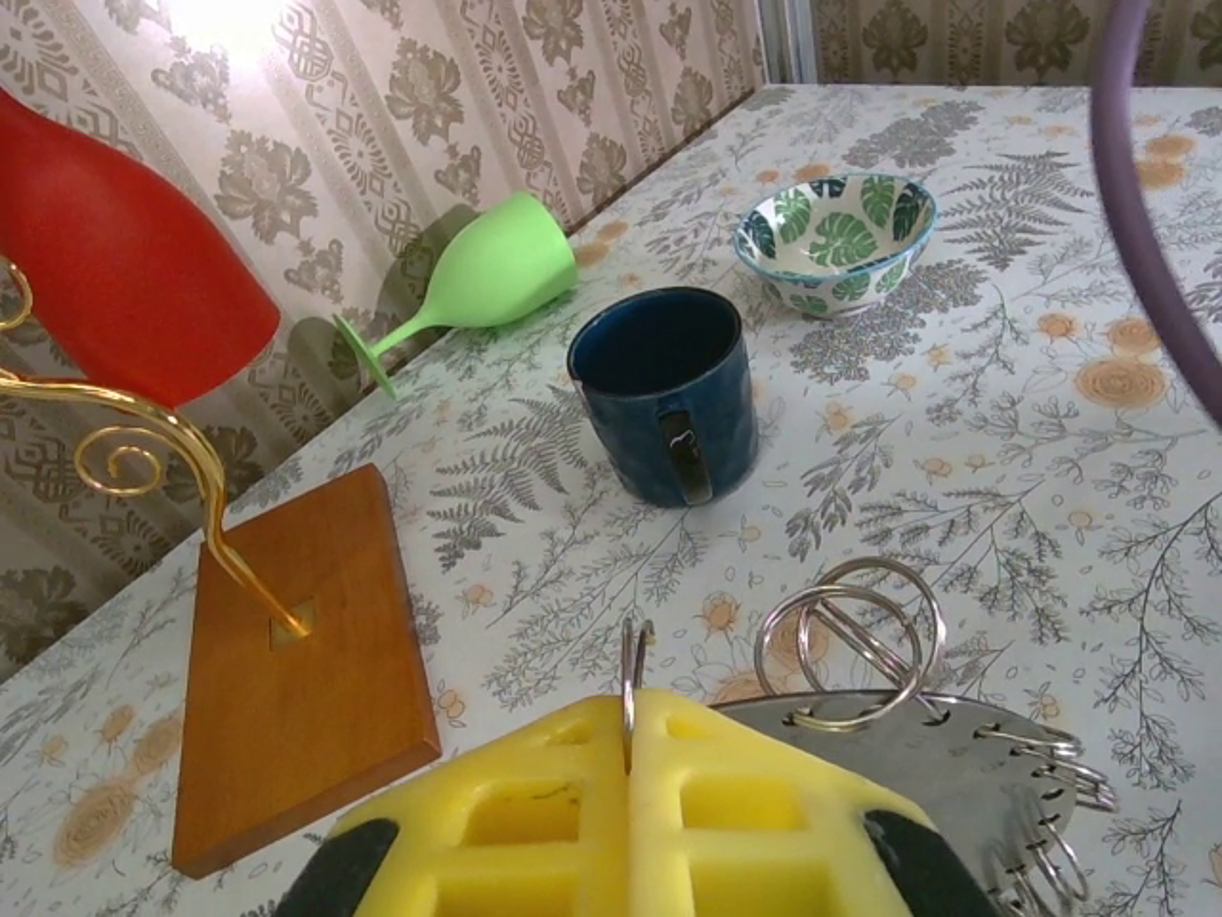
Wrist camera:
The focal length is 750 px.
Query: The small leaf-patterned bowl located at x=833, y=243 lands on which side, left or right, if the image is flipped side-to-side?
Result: Left.
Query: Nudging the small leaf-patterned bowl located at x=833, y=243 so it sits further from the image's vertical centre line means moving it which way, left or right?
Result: Right.
